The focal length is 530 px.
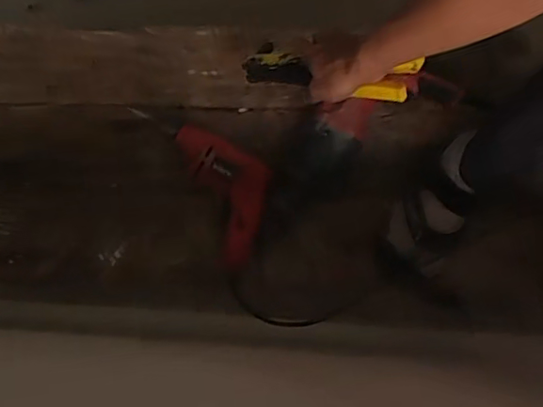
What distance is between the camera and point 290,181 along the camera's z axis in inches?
31.72

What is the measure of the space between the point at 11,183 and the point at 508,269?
2.625ft

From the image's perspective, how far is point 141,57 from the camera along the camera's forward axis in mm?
908

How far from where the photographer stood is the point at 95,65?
890 millimetres

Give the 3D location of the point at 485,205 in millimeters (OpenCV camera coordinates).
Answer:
(313, 2, 816)

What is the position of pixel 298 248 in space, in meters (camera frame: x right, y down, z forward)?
(0.040, 0.067, 0.804)

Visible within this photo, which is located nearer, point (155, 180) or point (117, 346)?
point (117, 346)

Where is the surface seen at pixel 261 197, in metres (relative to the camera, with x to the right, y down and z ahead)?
(-0.016, -0.009, 0.797)

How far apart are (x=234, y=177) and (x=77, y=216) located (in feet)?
0.878

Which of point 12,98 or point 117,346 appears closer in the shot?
point 117,346

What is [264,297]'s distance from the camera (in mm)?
804

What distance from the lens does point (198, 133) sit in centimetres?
84.9

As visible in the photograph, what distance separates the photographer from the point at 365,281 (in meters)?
0.821

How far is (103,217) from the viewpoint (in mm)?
845

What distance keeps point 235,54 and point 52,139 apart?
0.345m

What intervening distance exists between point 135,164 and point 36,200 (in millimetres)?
171

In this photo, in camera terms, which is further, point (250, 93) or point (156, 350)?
point (250, 93)

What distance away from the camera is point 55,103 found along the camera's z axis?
87.0 cm

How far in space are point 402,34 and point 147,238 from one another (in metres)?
0.500

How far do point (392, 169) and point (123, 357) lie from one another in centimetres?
47.7

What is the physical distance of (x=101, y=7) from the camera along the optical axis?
166.1cm
